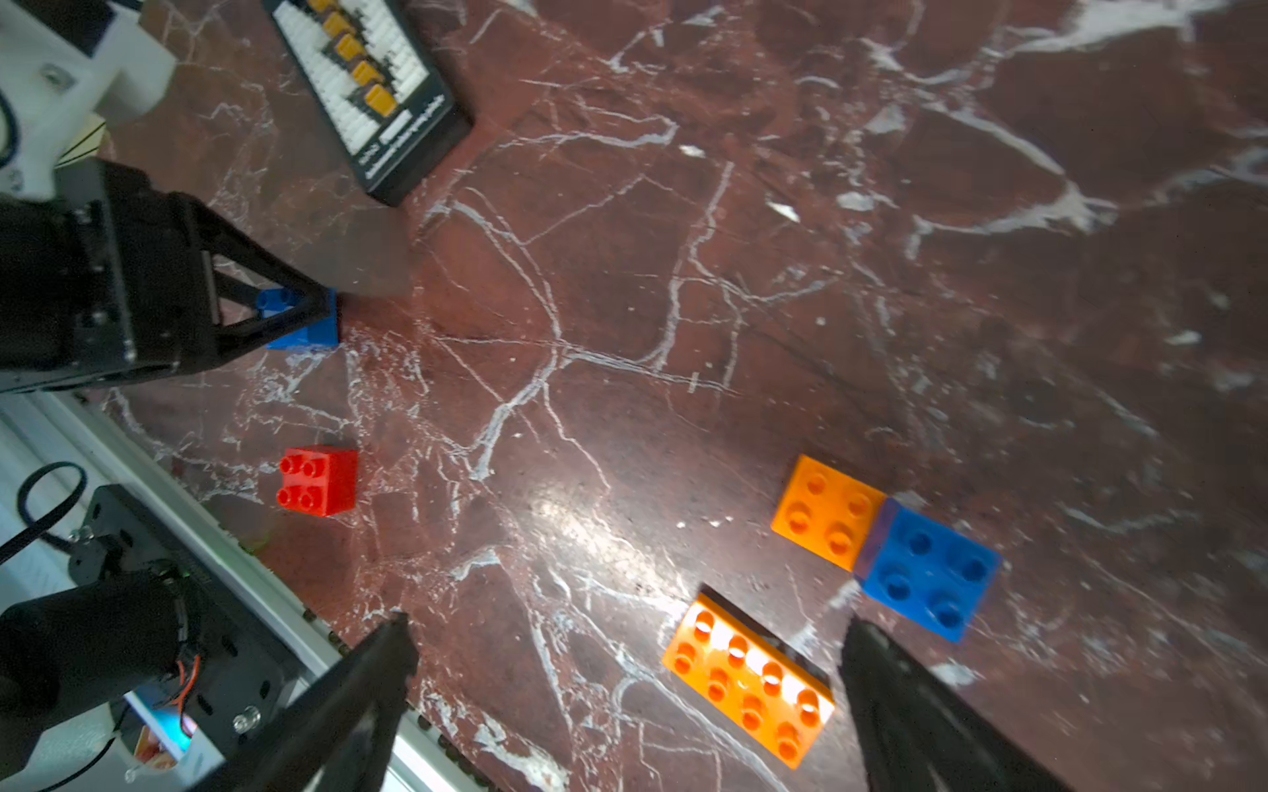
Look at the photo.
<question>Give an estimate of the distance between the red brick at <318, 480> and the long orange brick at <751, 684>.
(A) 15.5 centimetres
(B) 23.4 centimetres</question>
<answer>(B) 23.4 centimetres</answer>
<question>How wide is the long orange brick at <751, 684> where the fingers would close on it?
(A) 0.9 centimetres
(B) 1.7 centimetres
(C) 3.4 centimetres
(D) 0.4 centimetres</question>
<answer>(C) 3.4 centimetres</answer>
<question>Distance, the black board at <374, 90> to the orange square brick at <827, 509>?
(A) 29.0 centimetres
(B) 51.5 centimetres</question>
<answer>(A) 29.0 centimetres</answer>
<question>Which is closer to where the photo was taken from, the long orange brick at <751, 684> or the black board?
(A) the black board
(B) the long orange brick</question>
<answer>(B) the long orange brick</answer>
